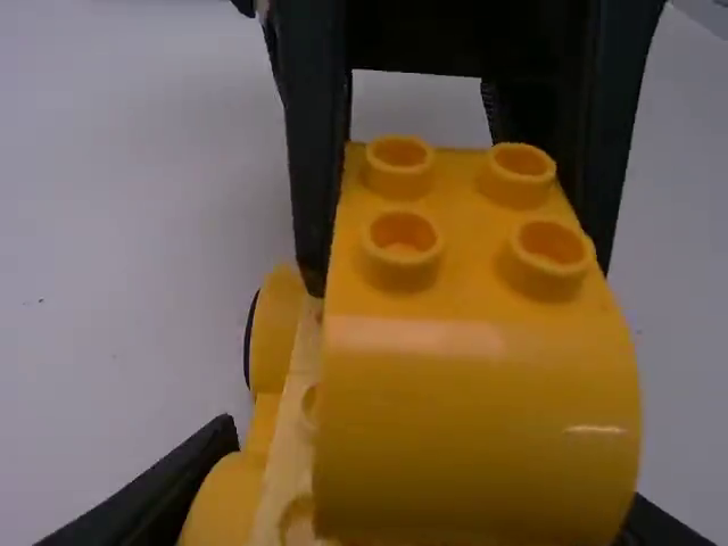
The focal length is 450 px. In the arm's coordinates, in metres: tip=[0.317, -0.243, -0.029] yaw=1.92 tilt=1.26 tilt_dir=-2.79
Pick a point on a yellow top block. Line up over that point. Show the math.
Yellow top block: at (472, 422)
Going straight down, the gripper lands at: (376, 438)
Gap right in the picture ~ 0.009 m
Gap up in the picture ~ -0.024 m, after correcting for the viewing angle (in raw pixels, the point is above the landing spot)
Picture right, in the arm's axes = (cos(yaw), sin(yaw)) = (cos(1.92), sin(1.92)) = (-0.342, 0.940)
Picture up, in the arm's axes = (-sin(yaw), cos(yaw)) = (-0.940, -0.342)
Move = gap right * picture right + gap up * picture up = 0.009 * (-0.342, 0.940) + (-0.024) * (-0.940, -0.342) = (0.019, 0.017) m
Goal = tip + move = (0.317, -0.243) + (0.019, 0.017) = (0.336, -0.226) m
Length of the move = sqrt(0.019**2 + 0.017**2) = 0.025 m
Lined up before moving (within 0.02 m)? 0.025 >= 0.02, so no
